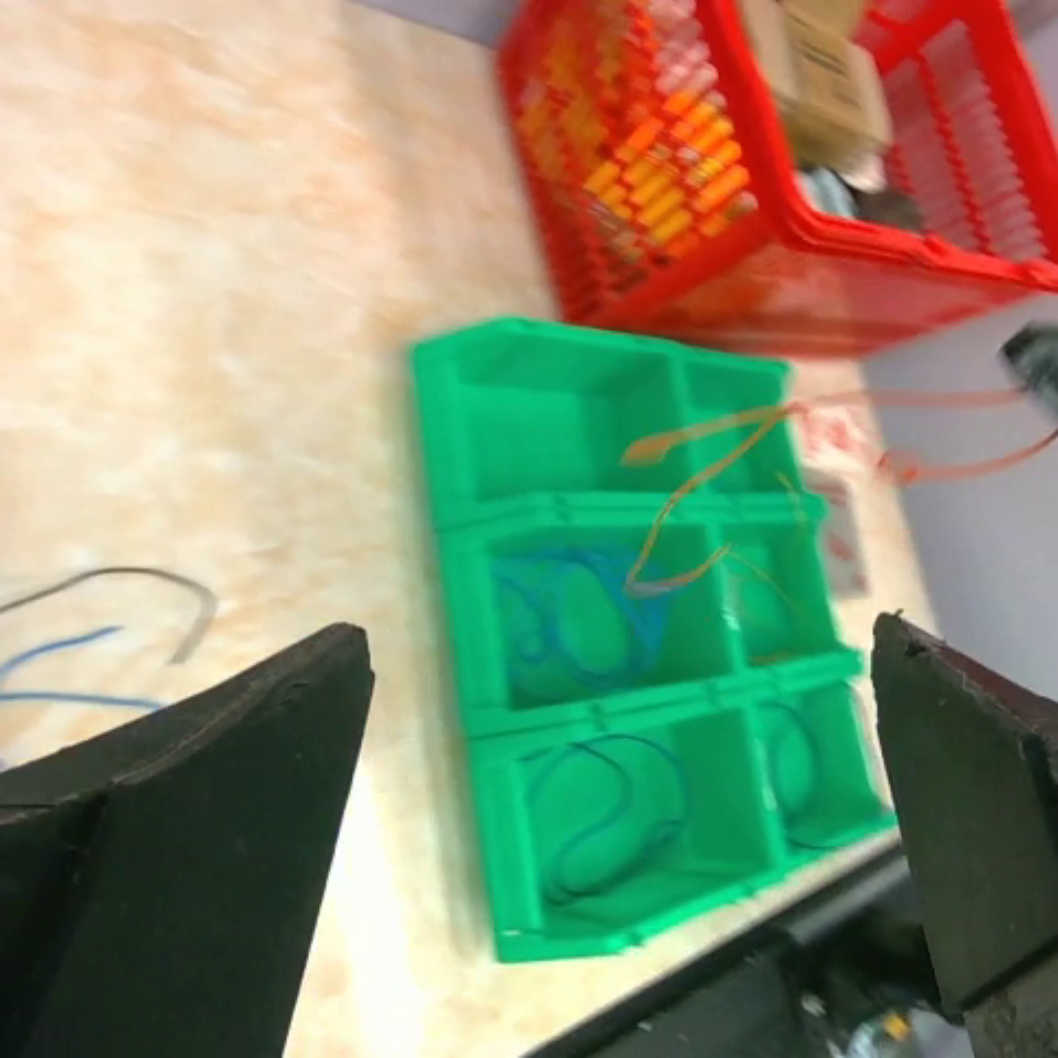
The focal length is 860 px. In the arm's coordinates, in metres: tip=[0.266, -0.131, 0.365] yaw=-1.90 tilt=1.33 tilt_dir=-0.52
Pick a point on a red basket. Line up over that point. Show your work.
Red basket: at (679, 230)
Where the gripper would land: (166, 795)
Gap right in the image ≈ 0.202 m
Gap up in the image ≈ 0.341 m
Image right, in the arm's axes = (cos(yaw), sin(yaw)) = (cos(-1.90), sin(-1.90)) = (-0.323, -0.946)
Image up, in the arm's axes = (-sin(yaw), cos(yaw)) = (0.946, -0.323)
Move = gap right × image right + gap up × image up = 0.202 × (-0.323, -0.946) + 0.341 × (0.946, -0.323) = (0.257, -0.301) m
Goal = tip + move = (0.266, -0.131) + (0.257, -0.301) = (0.523, -0.432) m
Length of the move = √(0.257² + (-0.301)²) = 0.396 m
Lined up before the move (within 0.02 m)? 0.396 ≥ 0.02, so no
